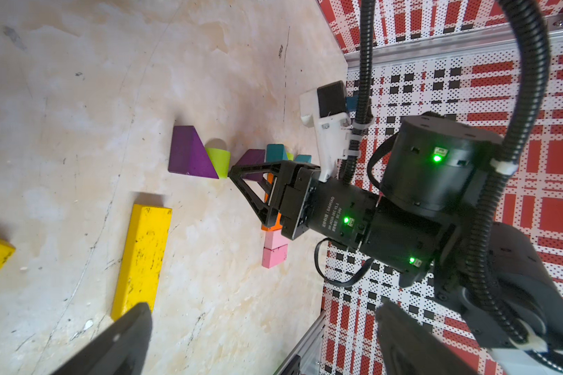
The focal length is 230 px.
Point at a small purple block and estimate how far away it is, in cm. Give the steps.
Location: (189, 161)
Opposite edges: (193, 175), (198, 135)
Size in the image = sqrt((198 - 193)^2 + (175 - 135)^2) = 40 px
True size ≈ 3.4 cm
Depth = focal length * true size / size in the image = 230 * 3.4 / 40 = 19.6 cm
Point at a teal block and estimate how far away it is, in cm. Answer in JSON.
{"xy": [277, 150], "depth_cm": 34.9}
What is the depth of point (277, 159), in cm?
34.8
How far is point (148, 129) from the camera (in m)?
0.201
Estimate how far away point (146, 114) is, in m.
0.197
